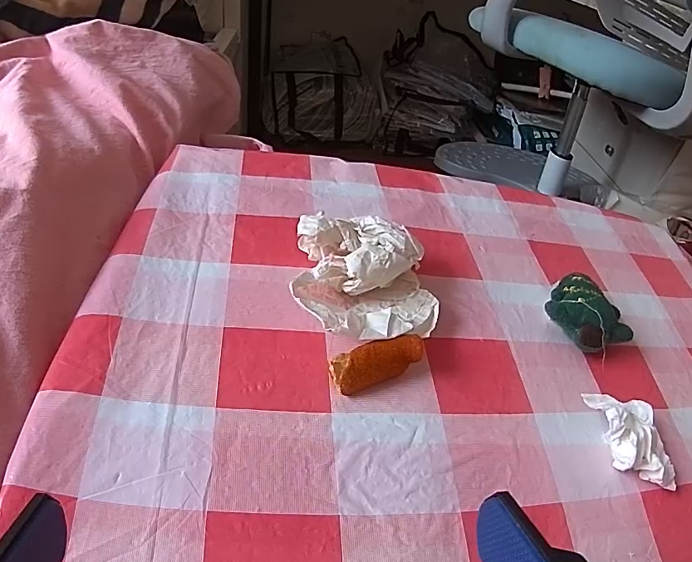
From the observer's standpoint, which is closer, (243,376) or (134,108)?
(243,376)

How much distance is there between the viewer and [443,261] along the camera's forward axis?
0.356 metres

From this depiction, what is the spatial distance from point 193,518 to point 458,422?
0.457ft

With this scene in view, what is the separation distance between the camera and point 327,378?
260 millimetres

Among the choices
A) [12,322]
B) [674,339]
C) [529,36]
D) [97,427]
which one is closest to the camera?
[97,427]

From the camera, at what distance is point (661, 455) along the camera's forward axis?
0.238 meters

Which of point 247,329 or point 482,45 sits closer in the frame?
point 247,329

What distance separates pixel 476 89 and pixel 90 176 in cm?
137.5

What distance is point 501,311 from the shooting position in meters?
0.327

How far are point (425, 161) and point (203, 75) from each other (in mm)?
989

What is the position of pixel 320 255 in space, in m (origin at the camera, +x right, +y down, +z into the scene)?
(-0.015, -0.016, 0.312)

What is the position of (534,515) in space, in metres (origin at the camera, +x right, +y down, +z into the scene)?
(0.094, 0.107, 0.215)

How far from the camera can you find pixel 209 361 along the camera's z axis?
255mm

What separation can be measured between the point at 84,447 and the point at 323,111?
1.298 metres

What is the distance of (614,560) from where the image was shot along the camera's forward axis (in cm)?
19.9

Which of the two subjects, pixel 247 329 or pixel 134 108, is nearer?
pixel 247 329

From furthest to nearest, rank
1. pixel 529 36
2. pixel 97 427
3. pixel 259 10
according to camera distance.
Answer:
pixel 259 10 → pixel 529 36 → pixel 97 427

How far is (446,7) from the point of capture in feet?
4.801

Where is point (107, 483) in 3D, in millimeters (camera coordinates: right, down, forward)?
(-101, 86, 190)

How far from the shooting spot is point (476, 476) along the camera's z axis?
0.228 m

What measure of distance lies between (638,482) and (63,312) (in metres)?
0.340

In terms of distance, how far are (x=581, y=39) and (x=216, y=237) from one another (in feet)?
2.128

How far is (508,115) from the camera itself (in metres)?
1.432
